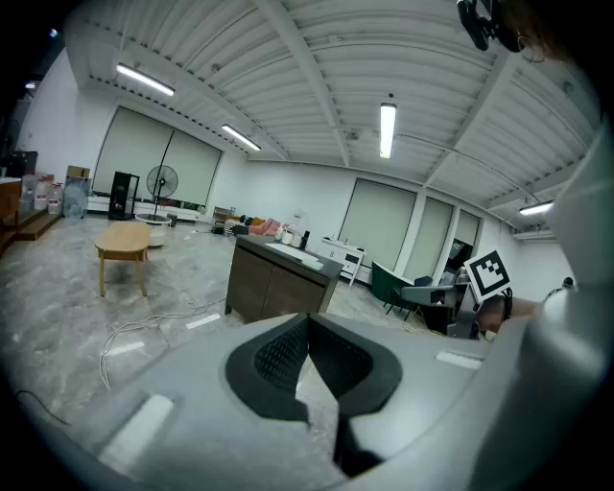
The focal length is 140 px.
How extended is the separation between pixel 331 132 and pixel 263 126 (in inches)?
63.52

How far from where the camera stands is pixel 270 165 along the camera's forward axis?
4523 millimetres

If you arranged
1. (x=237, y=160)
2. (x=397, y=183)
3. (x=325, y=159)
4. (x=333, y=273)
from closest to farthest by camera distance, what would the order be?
(x=333, y=273), (x=397, y=183), (x=325, y=159), (x=237, y=160)

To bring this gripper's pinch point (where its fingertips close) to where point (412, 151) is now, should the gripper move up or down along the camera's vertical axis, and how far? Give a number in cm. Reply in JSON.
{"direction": "up", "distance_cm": 181.0}

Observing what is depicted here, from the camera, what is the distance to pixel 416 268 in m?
3.035

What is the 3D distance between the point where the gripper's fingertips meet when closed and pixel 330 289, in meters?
0.881

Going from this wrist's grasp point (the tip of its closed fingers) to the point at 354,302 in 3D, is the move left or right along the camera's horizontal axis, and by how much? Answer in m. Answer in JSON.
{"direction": "right", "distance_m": 0.810}

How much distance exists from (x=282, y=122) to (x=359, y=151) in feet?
5.863

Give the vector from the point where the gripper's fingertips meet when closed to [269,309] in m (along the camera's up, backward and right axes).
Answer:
(-0.409, -0.852, -0.269)

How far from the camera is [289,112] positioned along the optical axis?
83.82 inches

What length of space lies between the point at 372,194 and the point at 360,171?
2.342 feet

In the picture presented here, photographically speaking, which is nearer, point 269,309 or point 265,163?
point 269,309

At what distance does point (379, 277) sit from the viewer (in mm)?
2709

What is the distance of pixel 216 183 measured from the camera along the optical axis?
4.235m

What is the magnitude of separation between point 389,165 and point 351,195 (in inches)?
47.45

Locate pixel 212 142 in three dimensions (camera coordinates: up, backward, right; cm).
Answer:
(318.9, -349.4, -290.9)

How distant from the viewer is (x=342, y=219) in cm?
367.5

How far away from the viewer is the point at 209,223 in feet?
14.221

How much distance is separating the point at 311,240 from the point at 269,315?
307.4 cm

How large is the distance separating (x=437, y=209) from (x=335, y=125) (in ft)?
10.262

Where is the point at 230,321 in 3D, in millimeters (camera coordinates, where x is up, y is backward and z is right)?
(-680, -1097, -657)

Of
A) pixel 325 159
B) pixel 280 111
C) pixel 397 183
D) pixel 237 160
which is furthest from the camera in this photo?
pixel 237 160

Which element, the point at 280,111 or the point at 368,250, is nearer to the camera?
the point at 280,111

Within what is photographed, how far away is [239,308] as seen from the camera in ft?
3.545

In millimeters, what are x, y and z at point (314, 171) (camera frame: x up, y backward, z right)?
(2139, -3949, 243)

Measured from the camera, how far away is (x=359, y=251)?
2.976 meters
